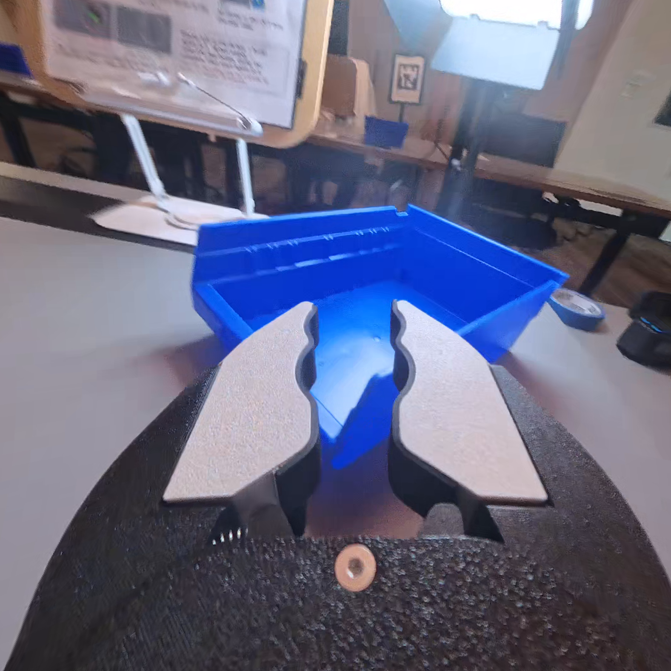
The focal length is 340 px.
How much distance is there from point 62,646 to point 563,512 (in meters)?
0.08

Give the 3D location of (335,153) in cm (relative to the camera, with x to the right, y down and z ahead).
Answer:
(1.4, -89.4, 165.7)

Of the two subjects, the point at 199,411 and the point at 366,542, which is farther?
the point at 199,411

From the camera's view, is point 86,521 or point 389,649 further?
point 86,521

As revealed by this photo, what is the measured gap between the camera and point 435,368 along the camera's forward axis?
9.2 centimetres

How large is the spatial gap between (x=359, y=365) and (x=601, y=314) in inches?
18.02

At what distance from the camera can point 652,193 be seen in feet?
12.77

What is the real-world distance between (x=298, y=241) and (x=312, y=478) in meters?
0.31

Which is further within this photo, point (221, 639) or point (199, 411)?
point (199, 411)

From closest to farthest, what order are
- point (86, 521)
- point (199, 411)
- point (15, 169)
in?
point (86, 521) → point (199, 411) → point (15, 169)

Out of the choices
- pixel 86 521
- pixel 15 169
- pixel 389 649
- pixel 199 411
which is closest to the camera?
pixel 389 649

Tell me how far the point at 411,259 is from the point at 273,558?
443 millimetres

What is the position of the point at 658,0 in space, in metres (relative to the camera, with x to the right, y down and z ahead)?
(3.153, -3.263, 3.044)

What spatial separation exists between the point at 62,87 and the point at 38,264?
0.22 m

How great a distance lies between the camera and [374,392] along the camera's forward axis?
18.8 centimetres

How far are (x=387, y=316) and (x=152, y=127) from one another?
1.84m

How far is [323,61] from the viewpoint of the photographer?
1.292 ft

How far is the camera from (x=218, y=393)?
0.287 feet

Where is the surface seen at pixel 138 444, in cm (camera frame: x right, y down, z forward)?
(-4.1, 2.3, 7.6)

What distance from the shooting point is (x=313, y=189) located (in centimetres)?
232.6

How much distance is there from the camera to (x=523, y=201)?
1.80 metres

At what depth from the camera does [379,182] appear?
172.8 cm

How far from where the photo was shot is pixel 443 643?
0.140 ft
